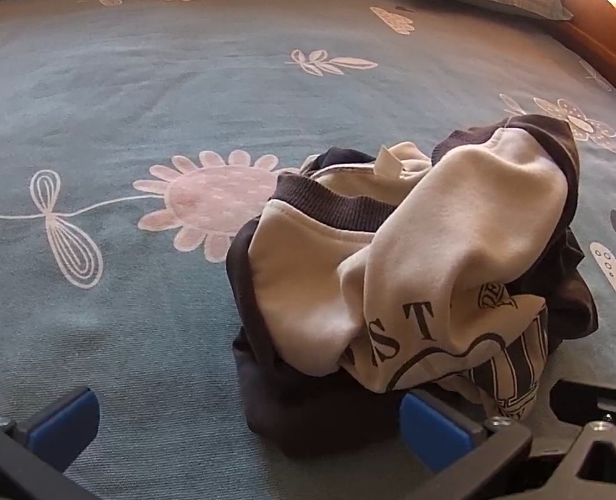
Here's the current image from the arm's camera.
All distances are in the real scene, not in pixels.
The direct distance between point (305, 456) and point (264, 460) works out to 2 cm.
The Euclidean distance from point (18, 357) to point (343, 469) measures 21 cm.
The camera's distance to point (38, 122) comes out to 41 cm.
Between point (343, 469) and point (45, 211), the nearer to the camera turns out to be point (343, 469).
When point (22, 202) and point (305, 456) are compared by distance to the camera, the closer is point (305, 456).
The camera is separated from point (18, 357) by 24 cm.
